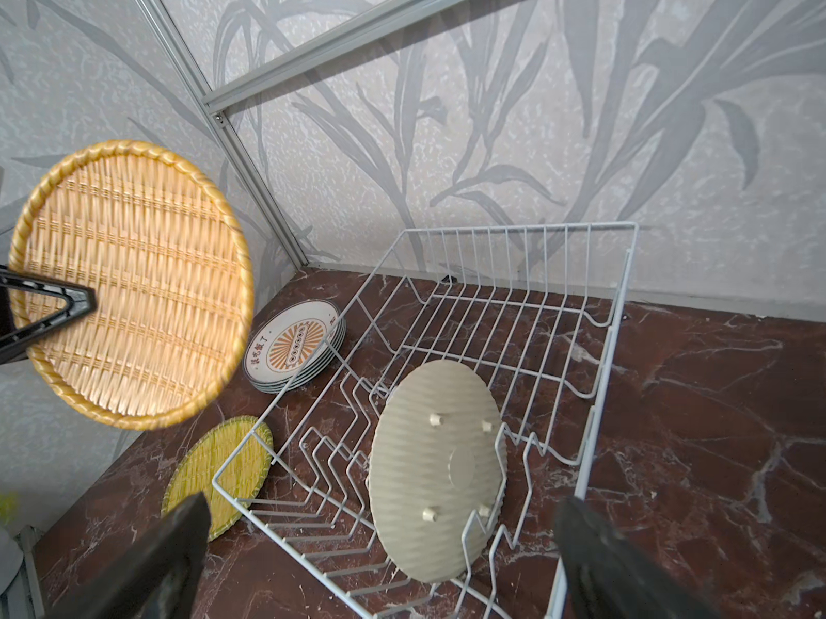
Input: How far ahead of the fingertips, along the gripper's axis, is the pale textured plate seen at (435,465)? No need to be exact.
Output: 151 mm
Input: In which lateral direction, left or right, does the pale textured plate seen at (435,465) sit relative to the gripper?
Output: right
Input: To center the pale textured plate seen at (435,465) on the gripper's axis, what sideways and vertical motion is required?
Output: right 48 mm, down 156 mm
